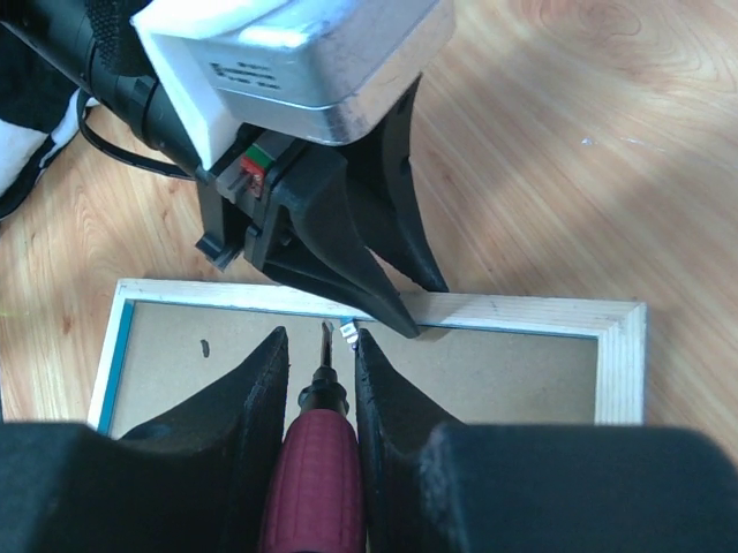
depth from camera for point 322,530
It's 8.5 centimetres away.
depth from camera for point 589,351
It's 20.2 centimetres away.
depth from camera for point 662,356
It's 19.8 centimetres away.
